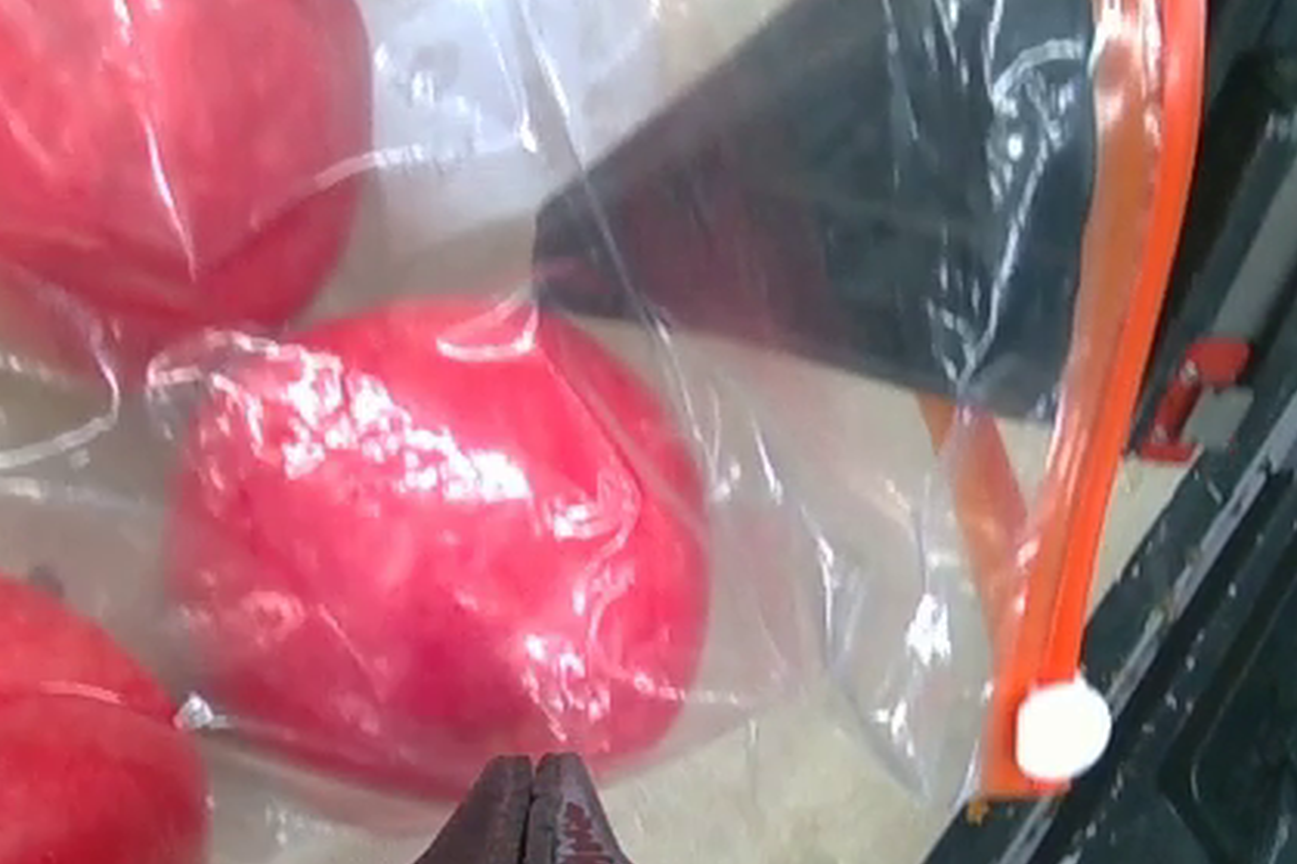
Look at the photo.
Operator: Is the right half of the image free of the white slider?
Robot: No
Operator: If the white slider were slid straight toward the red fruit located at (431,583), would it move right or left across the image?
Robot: Left
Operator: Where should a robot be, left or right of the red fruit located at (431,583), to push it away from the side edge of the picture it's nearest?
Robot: Left
